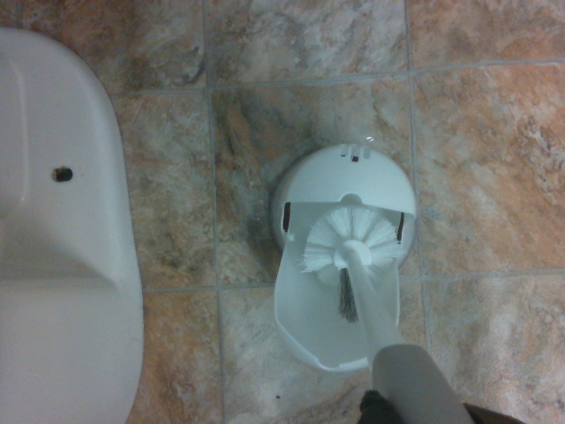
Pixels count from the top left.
Distance of point 523,154 from the lens? Answer in a sentence. Point 523,154 appears at a camera distance of 19.6in.
Depth estimate for point 116,219, please. Answer in a sentence. The camera sees point 116,219 at a depth of 20.2in.
Estimate depth: point 147,201. Answer in a sentence. In camera coordinates, point 147,201 has a depth of 20.9in.
Let me know the depth of point 538,220. Answer in a sentence. In this image, the depth of point 538,220 is roughly 19.5in.
For this image, determine the depth of point 150,277. Answer in a sentence. Point 150,277 lies at roughly 20.8in from the camera.
How far are point 530,56 and point 116,219 from each other? Answer in a sentence. The real-world distance between point 530,56 and point 116,219 is approximately 16.4in.
Quick sanity check: point 263,238 more than 12in out from the camera? Yes
